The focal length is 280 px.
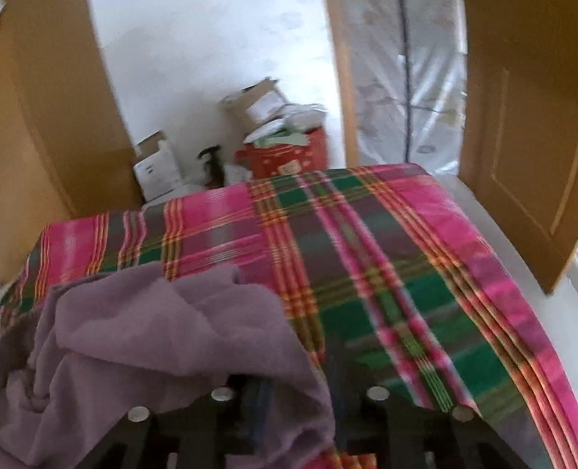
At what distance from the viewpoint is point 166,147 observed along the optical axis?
111.4cm

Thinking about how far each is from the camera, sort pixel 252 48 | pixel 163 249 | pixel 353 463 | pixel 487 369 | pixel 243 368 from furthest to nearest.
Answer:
pixel 252 48
pixel 163 249
pixel 487 369
pixel 353 463
pixel 243 368

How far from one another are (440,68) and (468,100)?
250mm

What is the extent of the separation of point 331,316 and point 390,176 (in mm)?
238

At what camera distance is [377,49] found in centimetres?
120.0

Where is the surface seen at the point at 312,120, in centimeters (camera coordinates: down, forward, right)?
(-42.2, 97.2, 8.3)

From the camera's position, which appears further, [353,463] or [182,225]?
[182,225]

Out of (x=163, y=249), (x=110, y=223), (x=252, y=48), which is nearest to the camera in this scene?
(x=163, y=249)

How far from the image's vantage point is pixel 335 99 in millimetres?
1116

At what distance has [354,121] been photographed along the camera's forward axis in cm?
119.1

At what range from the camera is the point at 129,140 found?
111.0 centimetres

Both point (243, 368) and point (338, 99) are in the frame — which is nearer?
point (243, 368)

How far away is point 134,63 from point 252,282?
122.2cm

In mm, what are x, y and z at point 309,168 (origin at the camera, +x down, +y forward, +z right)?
(-246, 1027, 74)

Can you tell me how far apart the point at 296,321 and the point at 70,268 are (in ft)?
1.236

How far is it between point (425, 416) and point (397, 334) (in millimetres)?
135

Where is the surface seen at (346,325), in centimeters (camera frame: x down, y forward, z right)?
(6.8, 20.0, 4.3)

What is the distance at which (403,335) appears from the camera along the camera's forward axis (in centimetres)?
18.3

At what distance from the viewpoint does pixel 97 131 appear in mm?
858

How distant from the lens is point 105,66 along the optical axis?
2.884 feet

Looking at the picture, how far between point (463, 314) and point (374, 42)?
4.918ft

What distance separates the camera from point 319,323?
0.679ft

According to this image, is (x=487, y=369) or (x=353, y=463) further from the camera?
(x=487, y=369)
